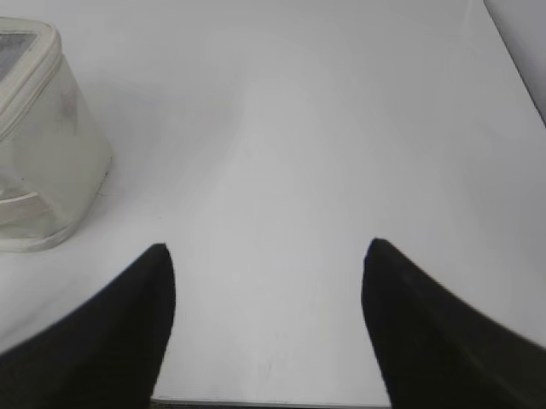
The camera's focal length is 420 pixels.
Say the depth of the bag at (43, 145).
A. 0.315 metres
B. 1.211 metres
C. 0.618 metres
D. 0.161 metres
A. 0.315 metres
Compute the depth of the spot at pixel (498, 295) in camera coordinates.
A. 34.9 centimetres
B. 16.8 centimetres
A. 34.9 centimetres
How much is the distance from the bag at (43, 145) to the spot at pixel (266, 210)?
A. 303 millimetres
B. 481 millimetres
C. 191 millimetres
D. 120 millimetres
C. 191 millimetres
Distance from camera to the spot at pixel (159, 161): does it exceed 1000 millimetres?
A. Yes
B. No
B. No
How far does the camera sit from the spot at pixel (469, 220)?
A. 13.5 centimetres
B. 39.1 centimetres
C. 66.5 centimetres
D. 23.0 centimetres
B. 39.1 centimetres
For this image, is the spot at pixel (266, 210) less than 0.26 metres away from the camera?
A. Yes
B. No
B. No
